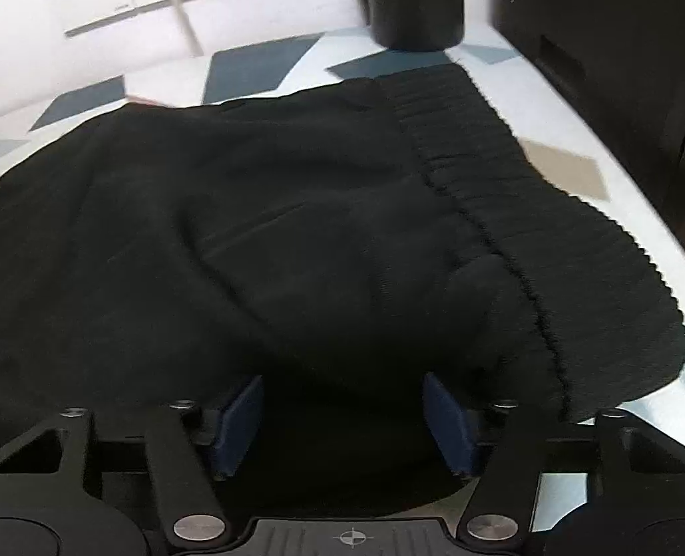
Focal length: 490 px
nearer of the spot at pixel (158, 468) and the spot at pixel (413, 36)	spot at pixel (158, 468)
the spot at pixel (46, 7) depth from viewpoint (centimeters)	37.9
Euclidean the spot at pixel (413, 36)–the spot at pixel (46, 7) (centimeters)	36.1
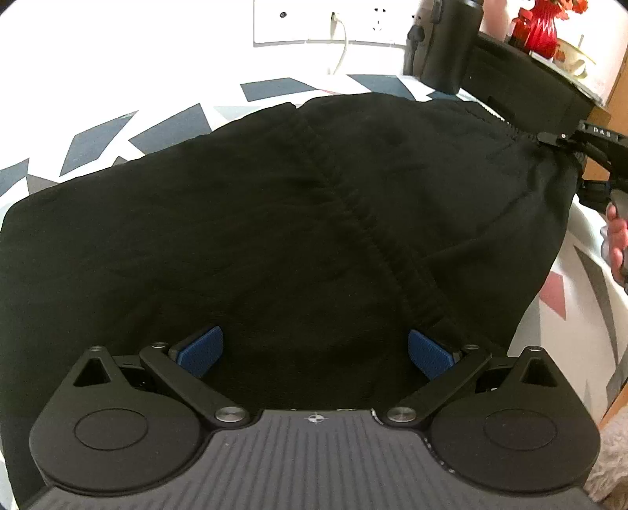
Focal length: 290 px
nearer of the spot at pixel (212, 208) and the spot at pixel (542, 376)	spot at pixel (542, 376)
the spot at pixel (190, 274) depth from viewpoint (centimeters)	16.1
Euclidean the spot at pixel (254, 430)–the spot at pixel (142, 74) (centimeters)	45.5
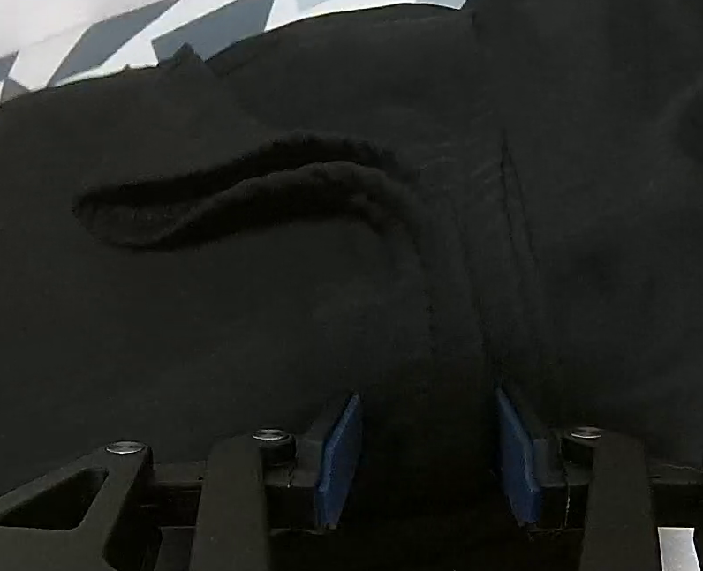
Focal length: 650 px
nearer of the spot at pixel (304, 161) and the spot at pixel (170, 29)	spot at pixel (304, 161)
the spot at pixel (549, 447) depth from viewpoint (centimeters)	10.1
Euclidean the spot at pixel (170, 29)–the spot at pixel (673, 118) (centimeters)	40.1
